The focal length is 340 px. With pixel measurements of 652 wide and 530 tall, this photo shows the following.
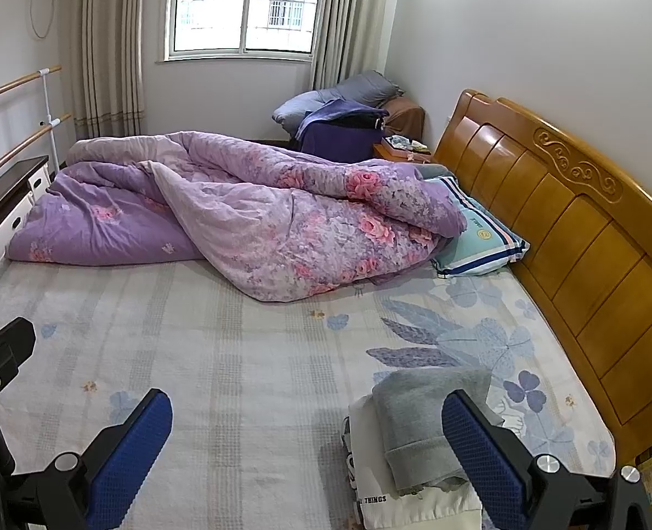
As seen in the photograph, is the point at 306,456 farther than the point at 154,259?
No

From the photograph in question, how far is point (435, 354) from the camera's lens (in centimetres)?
88.6

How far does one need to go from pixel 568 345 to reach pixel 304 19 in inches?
130.33

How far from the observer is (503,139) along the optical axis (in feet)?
4.430

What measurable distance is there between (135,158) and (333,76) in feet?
7.267

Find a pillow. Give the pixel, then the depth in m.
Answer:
(480, 243), 1.203 m

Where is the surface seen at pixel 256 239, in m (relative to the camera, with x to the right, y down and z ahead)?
(-0.204, -0.077, 0.991)

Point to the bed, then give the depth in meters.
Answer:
(250, 381), 0.735 meters

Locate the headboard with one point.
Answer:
[606,248]

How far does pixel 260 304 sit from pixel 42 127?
8.208 ft

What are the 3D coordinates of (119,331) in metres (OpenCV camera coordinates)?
(-0.545, 0.165, 0.765)

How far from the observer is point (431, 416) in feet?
1.561

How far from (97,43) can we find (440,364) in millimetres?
3641

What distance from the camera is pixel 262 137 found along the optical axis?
3173 millimetres

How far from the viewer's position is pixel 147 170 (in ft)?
3.704

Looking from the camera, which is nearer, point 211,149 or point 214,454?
point 214,454

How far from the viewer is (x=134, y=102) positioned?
8.524 feet

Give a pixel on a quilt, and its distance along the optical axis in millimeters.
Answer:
(250, 215), 1015 millimeters

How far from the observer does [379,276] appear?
110.9 cm

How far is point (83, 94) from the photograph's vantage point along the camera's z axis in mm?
2399

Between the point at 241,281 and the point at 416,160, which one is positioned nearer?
the point at 241,281
